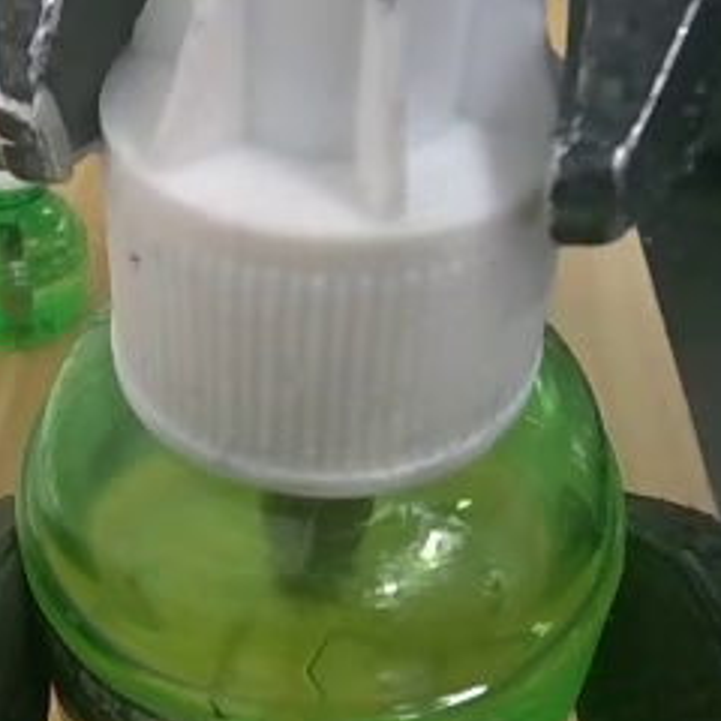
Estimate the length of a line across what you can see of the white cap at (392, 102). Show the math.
True size ≈ 2.3 cm
Endpoints: (103, 102), (554, 102)
Size in the image = 554 - 103 = 451 px
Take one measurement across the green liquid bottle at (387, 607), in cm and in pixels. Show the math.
True size ≈ 3.6 cm
Endpoints: (37, 596), (601, 615)
Size in the image = √((601 - 37)² + (615 - 596)²) = 564 px
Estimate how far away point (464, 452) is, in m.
0.065
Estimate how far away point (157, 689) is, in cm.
7.1
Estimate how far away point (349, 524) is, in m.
0.066
